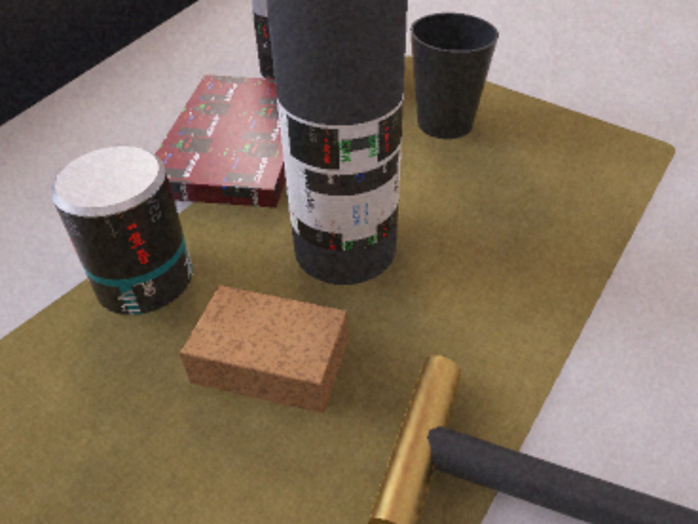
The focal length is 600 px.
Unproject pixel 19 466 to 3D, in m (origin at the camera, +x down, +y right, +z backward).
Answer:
(0.122, -0.201, -0.403)

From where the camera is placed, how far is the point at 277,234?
53.4 cm

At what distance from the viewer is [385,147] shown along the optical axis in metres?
0.406

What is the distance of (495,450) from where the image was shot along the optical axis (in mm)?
370

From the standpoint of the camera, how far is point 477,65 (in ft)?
1.816

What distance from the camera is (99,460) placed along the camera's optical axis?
40.3cm

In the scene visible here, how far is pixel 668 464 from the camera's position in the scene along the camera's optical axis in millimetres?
387

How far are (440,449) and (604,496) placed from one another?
0.310 ft

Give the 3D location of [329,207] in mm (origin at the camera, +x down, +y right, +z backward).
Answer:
(-40, -14, -433)

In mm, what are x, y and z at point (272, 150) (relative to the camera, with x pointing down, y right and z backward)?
(-109, -74, -580)

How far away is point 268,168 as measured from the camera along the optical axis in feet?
1.844

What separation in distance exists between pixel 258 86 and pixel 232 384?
0.367 m

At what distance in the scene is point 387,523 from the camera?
13.70 inches

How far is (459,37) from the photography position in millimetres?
607
